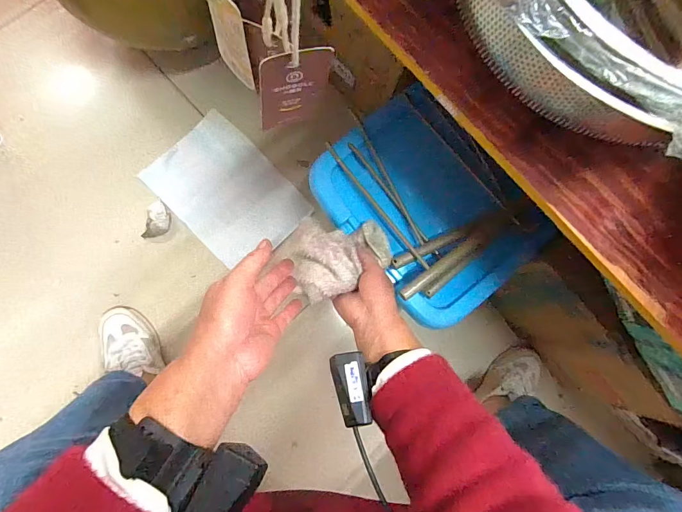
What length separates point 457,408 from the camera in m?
0.325

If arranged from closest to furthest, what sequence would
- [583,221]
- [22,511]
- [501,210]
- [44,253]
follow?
[22,511] < [583,221] < [501,210] < [44,253]

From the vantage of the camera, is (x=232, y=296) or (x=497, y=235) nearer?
(x=232, y=296)

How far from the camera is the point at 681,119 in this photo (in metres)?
0.200

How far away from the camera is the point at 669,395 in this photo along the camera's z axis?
0.512m

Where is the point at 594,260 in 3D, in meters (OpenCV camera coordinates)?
(0.204, 0.003, 0.300)

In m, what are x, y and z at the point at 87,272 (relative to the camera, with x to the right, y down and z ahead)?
(-0.473, 0.030, 0.694)

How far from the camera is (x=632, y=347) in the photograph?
0.521 metres

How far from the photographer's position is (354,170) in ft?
1.700

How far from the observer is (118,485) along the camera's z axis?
21.2 cm

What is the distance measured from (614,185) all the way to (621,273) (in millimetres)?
73

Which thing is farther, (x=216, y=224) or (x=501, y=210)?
(x=216, y=224)

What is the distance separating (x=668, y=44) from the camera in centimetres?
20.5

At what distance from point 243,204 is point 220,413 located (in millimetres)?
544

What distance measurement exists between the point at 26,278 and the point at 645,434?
1.115m

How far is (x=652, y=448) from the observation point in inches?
24.66

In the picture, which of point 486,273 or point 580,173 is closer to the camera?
point 580,173

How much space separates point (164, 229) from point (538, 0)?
2.196 ft

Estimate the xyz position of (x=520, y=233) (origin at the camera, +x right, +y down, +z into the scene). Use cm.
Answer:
(24.8, -3.2, 51.2)

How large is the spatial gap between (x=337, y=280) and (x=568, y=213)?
0.242 m

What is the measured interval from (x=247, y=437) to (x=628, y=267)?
64.1cm

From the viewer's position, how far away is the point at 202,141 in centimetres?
73.4

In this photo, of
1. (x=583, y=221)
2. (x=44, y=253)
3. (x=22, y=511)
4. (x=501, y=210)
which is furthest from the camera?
(x=44, y=253)
